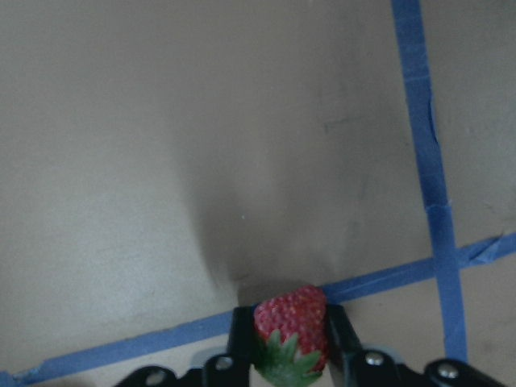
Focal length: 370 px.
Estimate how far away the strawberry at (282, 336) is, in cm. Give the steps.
Actual size ≈ 2.4 cm
Edge pixels: (257, 336), (325, 336)
Size in pixels = 325 − 257 = 68 px
Distance from the camera = focal length × actual size ÷ size in pixels = 370 × 2.4 ÷ 68 = 13.1 cm
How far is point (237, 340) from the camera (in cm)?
12.8
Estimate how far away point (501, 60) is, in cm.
13.6
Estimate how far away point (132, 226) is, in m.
0.144
